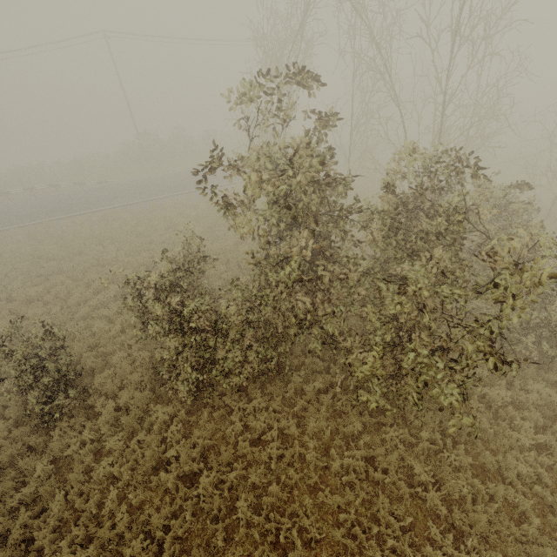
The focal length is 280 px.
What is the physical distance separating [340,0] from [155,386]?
1882 cm

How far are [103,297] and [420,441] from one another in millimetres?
13260

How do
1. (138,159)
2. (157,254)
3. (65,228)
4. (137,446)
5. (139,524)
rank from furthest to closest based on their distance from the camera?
1. (138,159)
2. (65,228)
3. (157,254)
4. (137,446)
5. (139,524)

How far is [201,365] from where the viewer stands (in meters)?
7.20

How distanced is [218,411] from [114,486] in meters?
2.93

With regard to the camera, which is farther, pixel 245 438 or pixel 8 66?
pixel 8 66

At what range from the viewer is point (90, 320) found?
1133 centimetres

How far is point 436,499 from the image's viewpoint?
6152 millimetres

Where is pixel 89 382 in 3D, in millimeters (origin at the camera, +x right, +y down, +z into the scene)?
(-6367, 3498, 9367)

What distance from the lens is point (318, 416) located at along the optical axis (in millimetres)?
7805

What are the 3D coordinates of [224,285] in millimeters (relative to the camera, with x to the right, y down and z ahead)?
(-2553, 306, 13070)

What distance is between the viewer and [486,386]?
836cm

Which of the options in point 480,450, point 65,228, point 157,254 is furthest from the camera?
point 65,228

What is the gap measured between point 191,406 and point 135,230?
14.3 meters

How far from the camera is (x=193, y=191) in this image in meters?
24.1

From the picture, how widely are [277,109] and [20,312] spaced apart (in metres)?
14.0

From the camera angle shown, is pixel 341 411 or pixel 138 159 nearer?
pixel 341 411

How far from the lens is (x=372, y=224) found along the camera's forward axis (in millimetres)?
6469

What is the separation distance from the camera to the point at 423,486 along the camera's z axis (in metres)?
6.08

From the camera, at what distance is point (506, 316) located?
4723 mm

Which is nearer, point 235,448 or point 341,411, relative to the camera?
point 235,448
